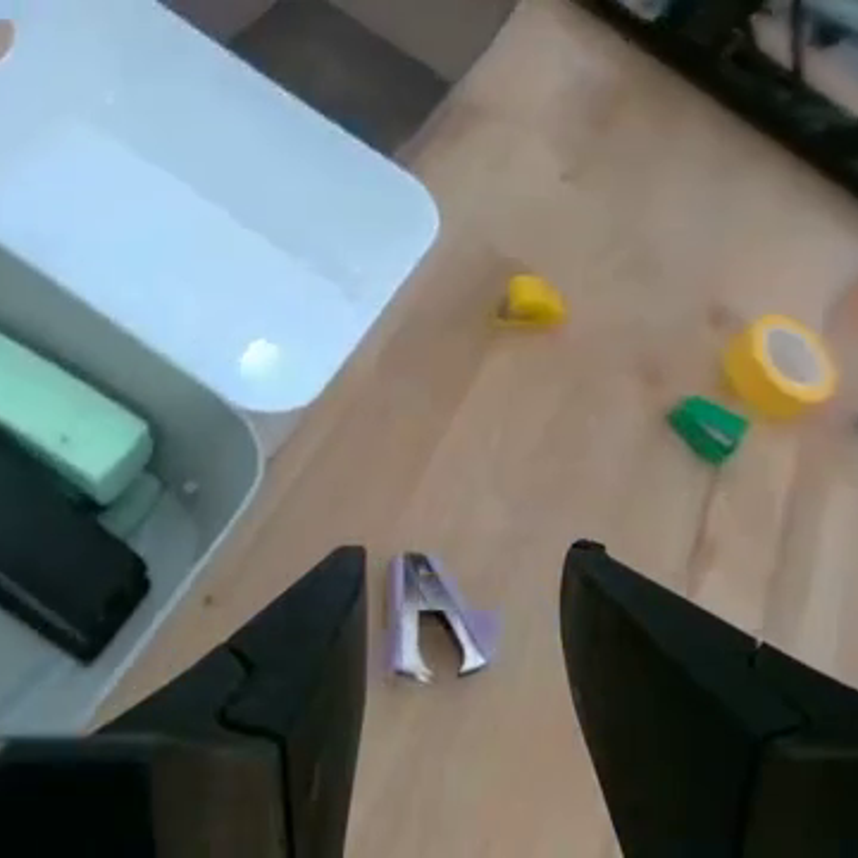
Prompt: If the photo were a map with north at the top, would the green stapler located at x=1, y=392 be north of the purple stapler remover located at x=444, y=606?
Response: Yes.

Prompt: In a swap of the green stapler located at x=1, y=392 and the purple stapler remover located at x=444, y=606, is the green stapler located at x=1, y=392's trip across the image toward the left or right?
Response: Right.

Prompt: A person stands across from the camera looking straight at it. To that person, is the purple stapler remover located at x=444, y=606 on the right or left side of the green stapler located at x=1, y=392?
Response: Left.

